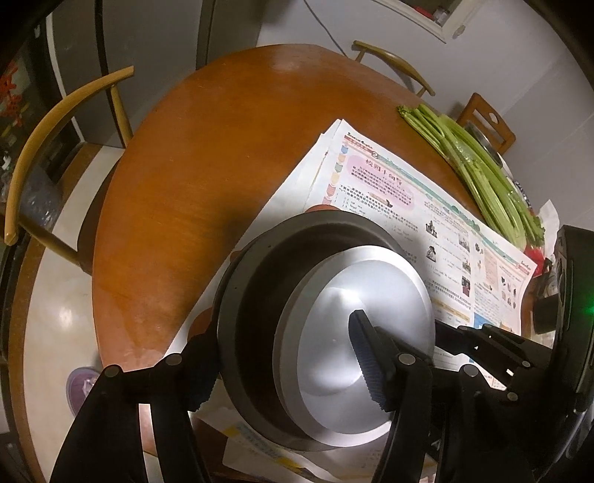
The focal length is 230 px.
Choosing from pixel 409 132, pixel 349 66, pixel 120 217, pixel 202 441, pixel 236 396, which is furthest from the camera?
pixel 349 66

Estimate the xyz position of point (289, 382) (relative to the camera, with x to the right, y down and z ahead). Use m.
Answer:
(-0.002, 0.052, 0.082)

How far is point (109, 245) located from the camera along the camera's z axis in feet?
0.50

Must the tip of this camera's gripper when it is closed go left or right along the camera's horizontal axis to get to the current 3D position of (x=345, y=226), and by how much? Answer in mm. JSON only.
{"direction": "right", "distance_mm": 31}

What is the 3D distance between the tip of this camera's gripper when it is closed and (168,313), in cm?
9.8

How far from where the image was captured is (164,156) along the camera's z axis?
196mm

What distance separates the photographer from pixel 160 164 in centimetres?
19.2

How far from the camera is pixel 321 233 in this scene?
0.414 ft

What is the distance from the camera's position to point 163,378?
61mm

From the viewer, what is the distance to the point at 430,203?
11.43 inches

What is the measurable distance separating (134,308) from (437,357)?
1.005ft

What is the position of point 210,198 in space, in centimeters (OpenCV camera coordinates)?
(-7.5, -5.1, 19.5)

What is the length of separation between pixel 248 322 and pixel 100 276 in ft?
0.49

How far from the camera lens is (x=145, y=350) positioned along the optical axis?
13.8cm

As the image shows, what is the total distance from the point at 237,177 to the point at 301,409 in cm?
20.0

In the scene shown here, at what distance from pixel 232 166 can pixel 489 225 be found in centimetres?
48.8

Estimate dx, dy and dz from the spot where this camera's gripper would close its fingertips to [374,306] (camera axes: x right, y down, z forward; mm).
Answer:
(52, -2, 6)

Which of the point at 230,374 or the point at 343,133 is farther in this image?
the point at 343,133

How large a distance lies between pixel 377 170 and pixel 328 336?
0.24m

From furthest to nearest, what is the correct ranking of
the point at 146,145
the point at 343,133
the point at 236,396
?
the point at 343,133, the point at 146,145, the point at 236,396

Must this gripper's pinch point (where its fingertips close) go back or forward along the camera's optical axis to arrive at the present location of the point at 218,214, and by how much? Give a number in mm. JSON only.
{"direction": "forward", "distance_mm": 62}

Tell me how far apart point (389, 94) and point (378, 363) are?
1.897ft

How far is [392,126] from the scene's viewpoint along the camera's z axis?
0.34 metres

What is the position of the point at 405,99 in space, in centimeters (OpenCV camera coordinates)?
(28.9, -40.0, 43.9)

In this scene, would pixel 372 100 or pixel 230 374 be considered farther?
pixel 372 100

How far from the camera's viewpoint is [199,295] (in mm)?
165

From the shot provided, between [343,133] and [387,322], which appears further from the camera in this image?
[343,133]
